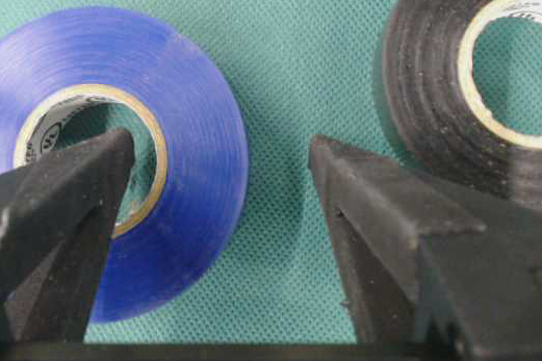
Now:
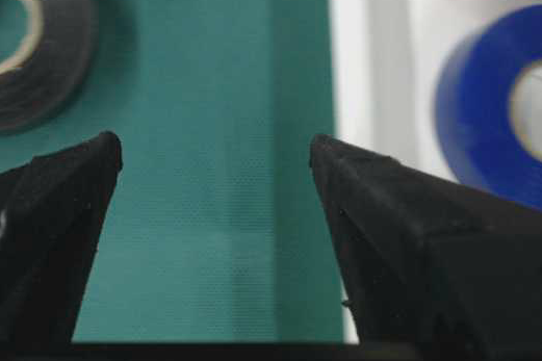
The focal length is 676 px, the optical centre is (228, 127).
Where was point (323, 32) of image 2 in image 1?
out of view
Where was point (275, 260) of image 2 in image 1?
out of view
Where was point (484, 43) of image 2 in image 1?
out of view
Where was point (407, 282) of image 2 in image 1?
on the gripper
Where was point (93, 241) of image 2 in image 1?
on the gripper
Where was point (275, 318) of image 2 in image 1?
out of view
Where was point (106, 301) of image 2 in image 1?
out of view
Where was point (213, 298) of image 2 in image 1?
out of view
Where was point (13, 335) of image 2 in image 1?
on the gripper
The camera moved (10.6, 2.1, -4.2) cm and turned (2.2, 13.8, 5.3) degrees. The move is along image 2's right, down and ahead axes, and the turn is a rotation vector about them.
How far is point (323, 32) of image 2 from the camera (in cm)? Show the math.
In image 1: out of view, so can't triangulate
Estimated depth ~ 24.0 cm
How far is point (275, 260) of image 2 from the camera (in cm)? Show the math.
In image 1: out of view, so can't triangulate
Estimated depth ~ 22.8 cm
